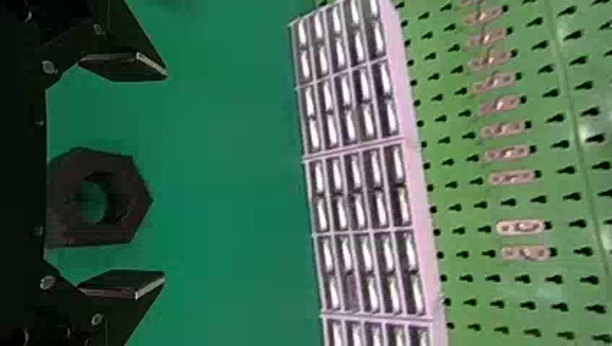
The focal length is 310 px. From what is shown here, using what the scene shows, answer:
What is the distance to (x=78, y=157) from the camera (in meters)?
0.268

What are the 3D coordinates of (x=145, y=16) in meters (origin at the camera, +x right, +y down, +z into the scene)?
(-0.211, -0.208, 0.402)

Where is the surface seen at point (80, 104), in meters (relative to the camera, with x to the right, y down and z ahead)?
(-0.237, -0.075, 0.321)

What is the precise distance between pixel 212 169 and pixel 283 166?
18.8 centimetres

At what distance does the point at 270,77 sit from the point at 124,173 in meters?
0.400

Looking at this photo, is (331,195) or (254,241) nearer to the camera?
(254,241)

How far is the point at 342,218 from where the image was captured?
63.6cm

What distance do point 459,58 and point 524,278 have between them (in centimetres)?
47.6

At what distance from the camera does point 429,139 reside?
2.305 ft

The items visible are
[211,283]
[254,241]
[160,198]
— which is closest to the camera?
[160,198]

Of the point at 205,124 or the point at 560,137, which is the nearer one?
the point at 205,124

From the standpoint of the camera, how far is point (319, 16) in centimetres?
68.9

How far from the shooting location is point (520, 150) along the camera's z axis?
61.0 centimetres

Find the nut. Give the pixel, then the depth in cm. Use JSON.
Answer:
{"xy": [130, 198], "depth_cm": 30.6}

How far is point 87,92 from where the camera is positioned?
329mm

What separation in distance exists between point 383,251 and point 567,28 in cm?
54.8

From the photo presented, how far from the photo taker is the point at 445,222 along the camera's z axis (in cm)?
68.0

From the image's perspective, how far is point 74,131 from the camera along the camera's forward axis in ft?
1.026
